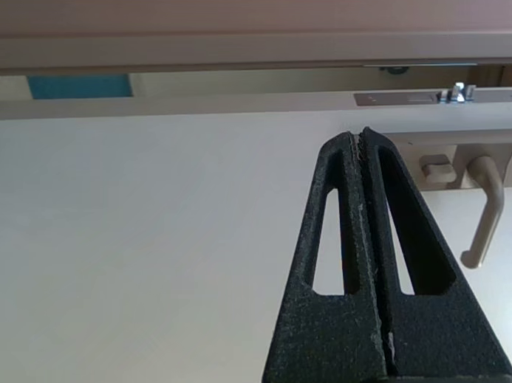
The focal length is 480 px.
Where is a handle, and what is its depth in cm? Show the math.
Position in the image: (485, 173)
Endpoints: (480, 266), (488, 155)
Span in pixels = sqrt((488 - 480)^2 + (266 - 155)^2) = 111 px
Physical span ≈ 13.2 cm
Depth = focal length * physical span / span in pixels = 480 * 13.2 / 111 = 57.1 cm
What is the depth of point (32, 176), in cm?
51.6
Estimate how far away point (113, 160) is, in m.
0.517
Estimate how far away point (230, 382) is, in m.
0.779
